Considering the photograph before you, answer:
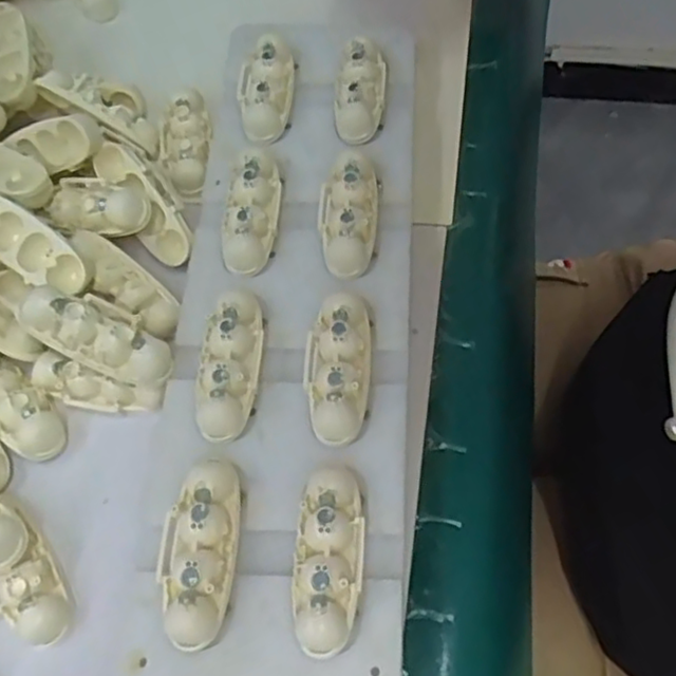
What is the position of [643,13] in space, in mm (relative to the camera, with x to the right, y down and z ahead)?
(542, -576, 1195)

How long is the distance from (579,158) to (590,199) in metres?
0.083

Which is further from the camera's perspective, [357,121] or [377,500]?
[357,121]

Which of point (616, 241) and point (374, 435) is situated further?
point (616, 241)

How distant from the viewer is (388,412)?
0.291 meters

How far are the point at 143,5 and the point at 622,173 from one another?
1141mm

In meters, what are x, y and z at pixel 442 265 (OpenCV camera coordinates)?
(0.050, -0.035, 0.337)

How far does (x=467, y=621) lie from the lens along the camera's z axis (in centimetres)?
28.5

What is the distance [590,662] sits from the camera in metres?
0.409

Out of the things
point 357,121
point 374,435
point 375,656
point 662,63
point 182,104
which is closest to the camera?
point 375,656

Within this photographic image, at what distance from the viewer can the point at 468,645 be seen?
283mm

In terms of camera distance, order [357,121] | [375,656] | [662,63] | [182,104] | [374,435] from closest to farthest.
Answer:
[375,656] < [374,435] < [357,121] < [182,104] < [662,63]

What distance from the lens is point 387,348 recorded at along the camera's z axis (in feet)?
0.997

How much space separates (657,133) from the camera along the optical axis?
134.9 cm

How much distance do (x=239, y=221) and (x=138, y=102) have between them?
10.7 centimetres

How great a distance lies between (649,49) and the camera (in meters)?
1.260

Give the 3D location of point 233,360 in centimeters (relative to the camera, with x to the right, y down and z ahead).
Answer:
(-4.2, 0.9, 29.6)

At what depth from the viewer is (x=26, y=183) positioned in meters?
0.320

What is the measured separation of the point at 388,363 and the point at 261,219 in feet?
0.279

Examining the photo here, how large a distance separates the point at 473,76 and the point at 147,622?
30.3 centimetres

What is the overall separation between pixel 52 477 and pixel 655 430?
12.78 inches

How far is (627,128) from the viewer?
1352mm

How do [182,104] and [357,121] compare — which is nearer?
[357,121]
